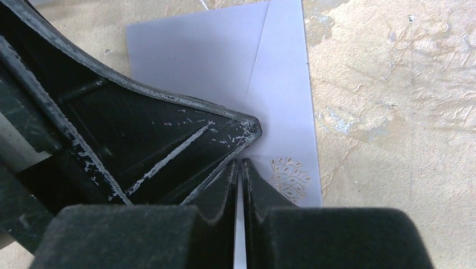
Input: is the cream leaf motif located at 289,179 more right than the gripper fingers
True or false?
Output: True.
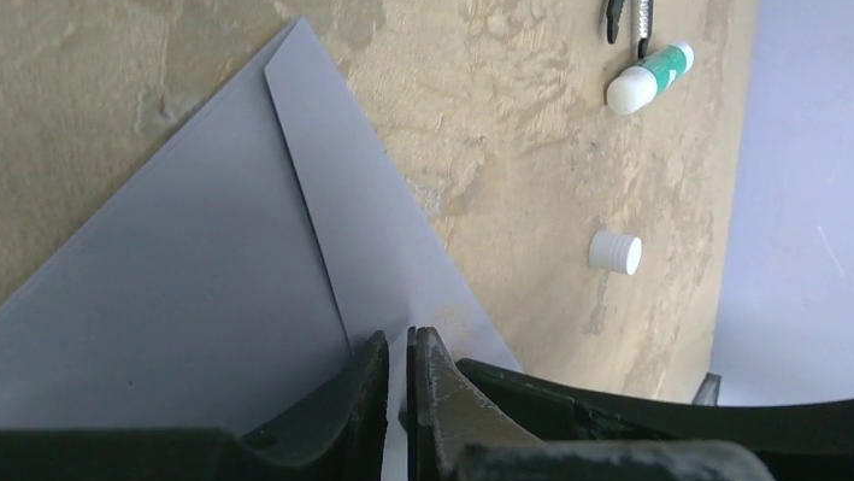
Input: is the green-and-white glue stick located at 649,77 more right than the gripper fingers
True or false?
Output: True.
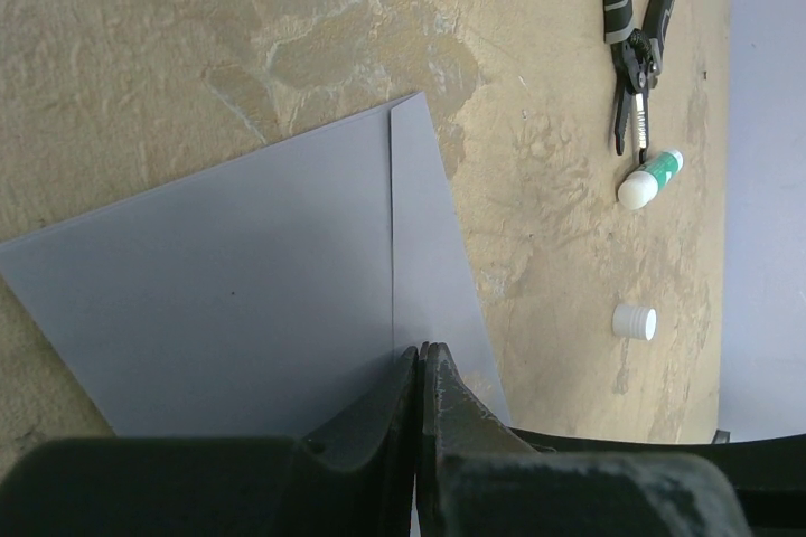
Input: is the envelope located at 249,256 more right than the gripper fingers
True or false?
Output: False.
